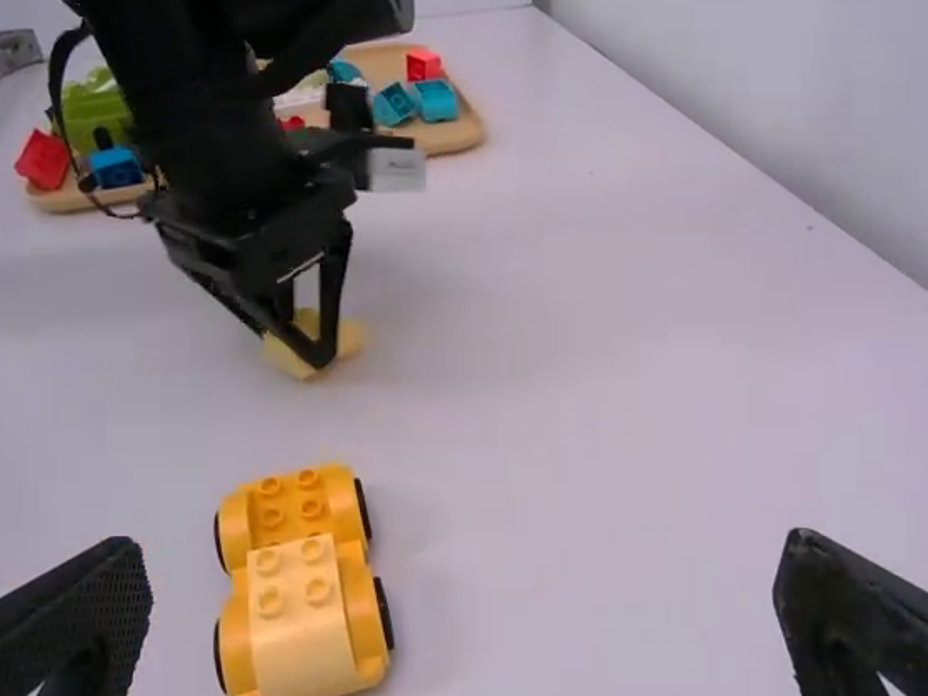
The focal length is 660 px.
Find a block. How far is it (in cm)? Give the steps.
Location: (277, 510)
Endpoints: (215, 528), (363, 504)
Size in the image = √((363 - 215)² + (528 - 504)²) = 150 px
True size ≈ 5.8 cm
Distance from the camera = focal length × true size / size in the image = 660 × 5.8 / 150 = 25.5 cm
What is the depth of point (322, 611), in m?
0.219
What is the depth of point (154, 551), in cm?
28.2
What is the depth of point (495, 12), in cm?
87.5
